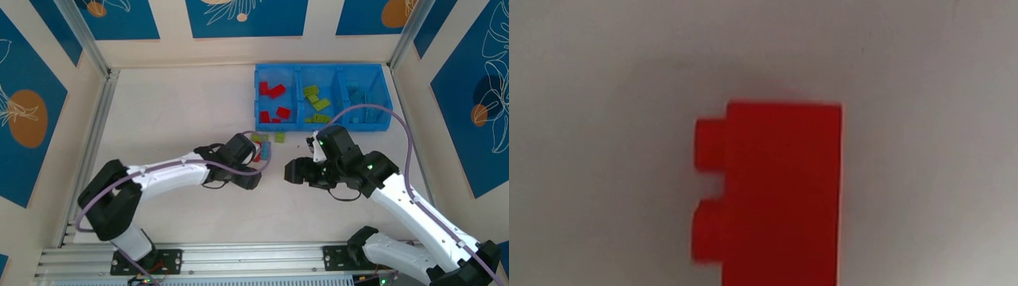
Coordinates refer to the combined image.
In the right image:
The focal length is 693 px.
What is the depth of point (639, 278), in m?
0.14
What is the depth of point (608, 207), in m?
0.14
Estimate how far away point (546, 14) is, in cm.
14.0
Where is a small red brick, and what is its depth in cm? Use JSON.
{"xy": [773, 195], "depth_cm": 11.3}
